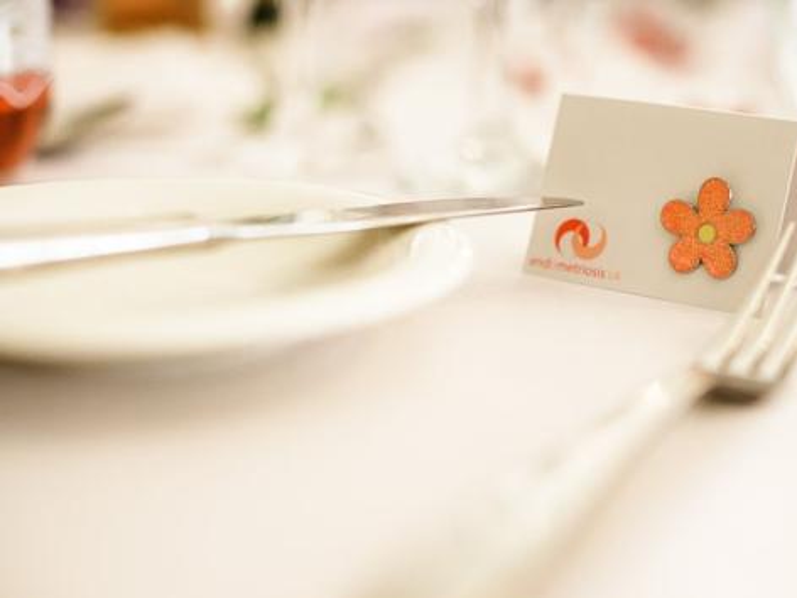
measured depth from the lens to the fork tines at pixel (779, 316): 42.7 cm
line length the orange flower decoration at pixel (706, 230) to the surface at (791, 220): 2.7 cm
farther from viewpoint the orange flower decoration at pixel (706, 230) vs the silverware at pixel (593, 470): The orange flower decoration
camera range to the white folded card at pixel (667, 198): 49.3 cm
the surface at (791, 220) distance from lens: 48.4 cm
